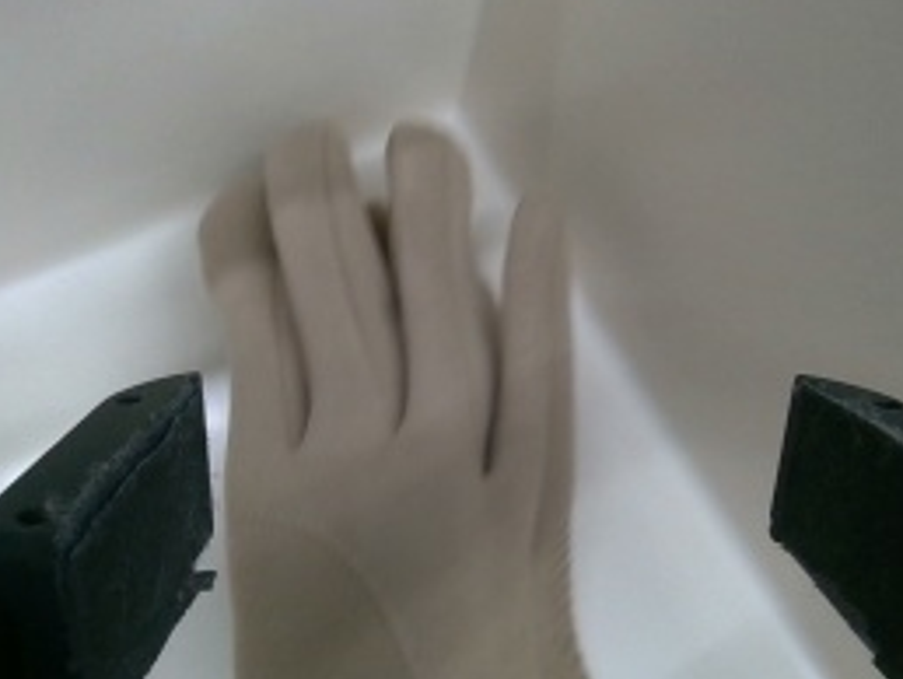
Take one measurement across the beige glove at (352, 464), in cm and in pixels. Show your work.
Actual span ≈ 9.1 cm
Edge pixels: (228, 473), (570, 449)
Span in pixels = √((570 - 228)² + (473 - 449)²) = 343 px
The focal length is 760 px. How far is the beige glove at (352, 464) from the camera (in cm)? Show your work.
Depth = focal length · actual span / span in pixels = 760 · 9.1 / 343 = 20.2 cm
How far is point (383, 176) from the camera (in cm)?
23.2
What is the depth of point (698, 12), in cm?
16.4
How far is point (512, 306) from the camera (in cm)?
21.1
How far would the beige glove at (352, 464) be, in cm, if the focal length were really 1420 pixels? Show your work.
Depth = focal length · actual span / span in pixels = 1420 · 9.1 / 343 = 37.7 cm
